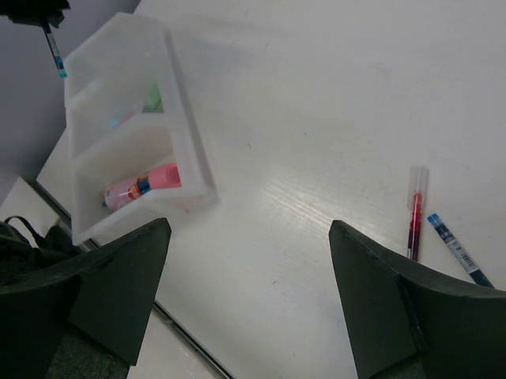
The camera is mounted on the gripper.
The blue pen seen at (447,236) sits on which side of the fingers, left or right? -> Right!
how much further forward from the gripper tips to the blue pen seen at (447,236) -> 6.5 cm more.
how far to the red pen seen at (419,175) from the fingertips -> 23.1 cm away.
